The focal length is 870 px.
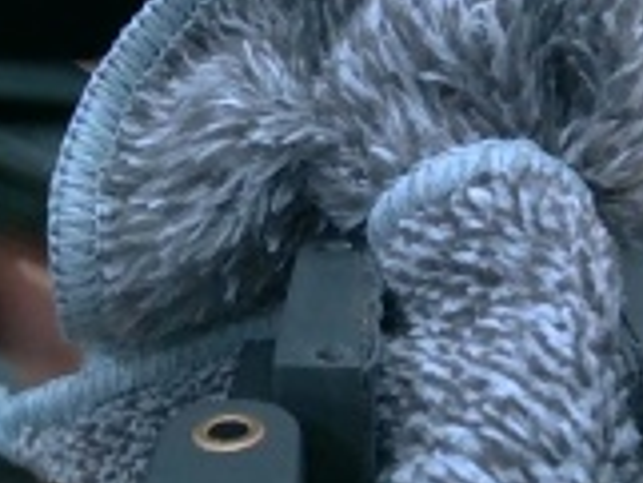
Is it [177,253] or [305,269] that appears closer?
[305,269]

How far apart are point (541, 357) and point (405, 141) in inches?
1.55

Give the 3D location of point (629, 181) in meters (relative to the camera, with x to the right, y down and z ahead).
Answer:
(0.040, -0.008, 0.111)

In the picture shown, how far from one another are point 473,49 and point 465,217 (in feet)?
0.090

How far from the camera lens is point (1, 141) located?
0.618ft

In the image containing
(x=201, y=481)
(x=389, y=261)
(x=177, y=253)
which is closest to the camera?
(x=201, y=481)

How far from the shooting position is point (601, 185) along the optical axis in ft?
0.365

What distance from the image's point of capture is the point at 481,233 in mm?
93

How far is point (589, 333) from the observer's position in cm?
8.4

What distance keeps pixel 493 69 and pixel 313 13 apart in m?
0.030

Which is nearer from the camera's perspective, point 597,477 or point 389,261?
point 597,477

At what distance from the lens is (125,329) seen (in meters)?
0.126

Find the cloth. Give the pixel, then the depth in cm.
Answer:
(493, 101), 11.3 cm

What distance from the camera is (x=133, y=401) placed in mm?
129

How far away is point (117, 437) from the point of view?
0.415ft

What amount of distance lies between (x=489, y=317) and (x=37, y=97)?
150 millimetres

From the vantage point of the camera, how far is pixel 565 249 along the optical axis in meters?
0.091

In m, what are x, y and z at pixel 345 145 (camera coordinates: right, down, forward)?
(0.003, -0.013, 0.116)
